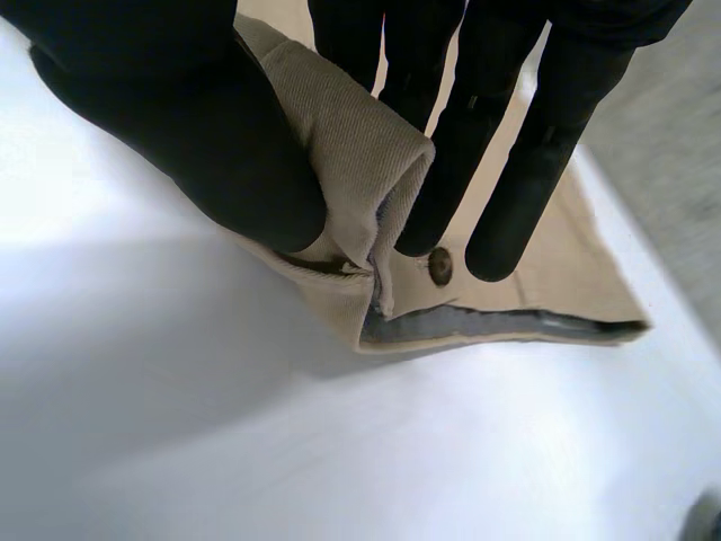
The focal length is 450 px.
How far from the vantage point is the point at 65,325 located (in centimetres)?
13.0

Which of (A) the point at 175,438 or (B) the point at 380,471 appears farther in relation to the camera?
(B) the point at 380,471

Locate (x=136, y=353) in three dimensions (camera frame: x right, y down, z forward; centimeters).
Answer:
(-6.9, 2.7, 13.8)

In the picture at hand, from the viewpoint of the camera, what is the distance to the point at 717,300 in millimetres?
515

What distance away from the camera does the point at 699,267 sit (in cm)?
52.4

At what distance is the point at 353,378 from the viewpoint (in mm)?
181

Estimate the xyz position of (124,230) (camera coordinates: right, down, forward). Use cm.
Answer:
(-8.1, -1.3, 15.5)

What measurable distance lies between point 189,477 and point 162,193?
10.3cm

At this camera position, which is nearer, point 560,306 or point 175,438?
point 175,438

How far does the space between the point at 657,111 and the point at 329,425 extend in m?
0.59

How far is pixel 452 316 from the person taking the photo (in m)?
0.24

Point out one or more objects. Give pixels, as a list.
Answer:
- button (439, 267)

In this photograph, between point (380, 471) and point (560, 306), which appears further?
point (560, 306)

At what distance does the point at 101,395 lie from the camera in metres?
0.13

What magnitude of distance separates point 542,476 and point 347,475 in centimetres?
11.7

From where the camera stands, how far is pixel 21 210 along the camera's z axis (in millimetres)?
139

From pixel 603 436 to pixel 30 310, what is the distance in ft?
0.98

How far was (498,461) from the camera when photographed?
0.677ft
